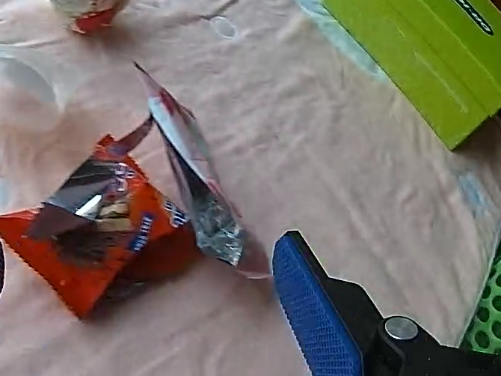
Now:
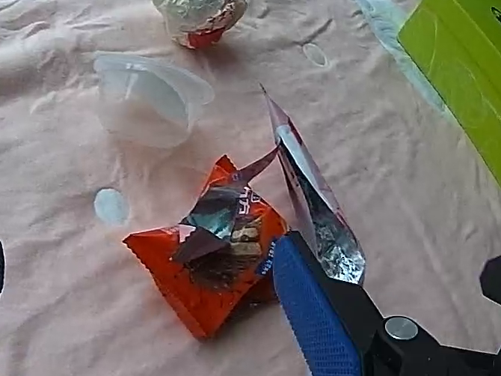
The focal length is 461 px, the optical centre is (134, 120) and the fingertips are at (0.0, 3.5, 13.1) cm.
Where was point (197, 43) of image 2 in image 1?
[87, 27]
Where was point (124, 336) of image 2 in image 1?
[5, 317]
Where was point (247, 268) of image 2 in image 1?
[118, 245]
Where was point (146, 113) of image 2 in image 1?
[22, 99]
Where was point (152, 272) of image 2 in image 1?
[18, 251]
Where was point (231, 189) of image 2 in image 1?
[105, 166]
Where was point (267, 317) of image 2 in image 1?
[158, 296]
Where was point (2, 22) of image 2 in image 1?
out of view
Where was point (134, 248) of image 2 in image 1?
out of view
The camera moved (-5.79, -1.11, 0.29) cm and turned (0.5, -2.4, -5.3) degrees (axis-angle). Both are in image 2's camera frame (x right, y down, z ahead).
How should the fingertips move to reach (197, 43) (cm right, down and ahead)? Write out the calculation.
Same point in image 1: (87, 27)
Lens distortion: small
Corrected for the turn = (87, 27) rotated by (-0.5, 2.4, 5.3) degrees = (115, 28)
Shift in x = 115 − 197 = -82 px
Pixels from centre = 115 − 134 = -19 px
Depth = (focal length × move right − pixels from centre × move ahead) ÷ shift = (461 × (-5.79) − (-19) × 0.29) ÷ (-82) = (-2669.19 − (-5.51)) ÷ (-82) = -2663.68 ÷ (-82) = 32.5 cm
Right of the camera = (x − centre x) × depth ÷ focal length = (197 − 134) × 32.5 ÷ 461 = 4.4 cm
Down from the camera = (y − centre y) × depth ÷ focal length = (43 − 120) × 32.5 ÷ 461 = -5.4 cm
Offset = (right, down, depth) − fingertips = (4.4, -5.4, 32.5) − (0.0, 3.5, 13.1) = (4.4, -8.9, 19.4) cm
Would closing now pinch that exact spot? no
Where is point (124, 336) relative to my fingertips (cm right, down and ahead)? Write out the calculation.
Same point in image 1: (5, 317)
Lens distortion: too large to triangulate
Depth ≈ 20.3 cm
Right of the camera ≈ -0.5 cm
Down from the camera ≈ 10.3 cm
Offset = (right, down, depth) − fingertips = (-0.5, 10.3, 20.3) − (0.0, 3.5, 13.1) = (-0.5, 6.8, 7.2) cm
Would closing now pinch that exact spot? no
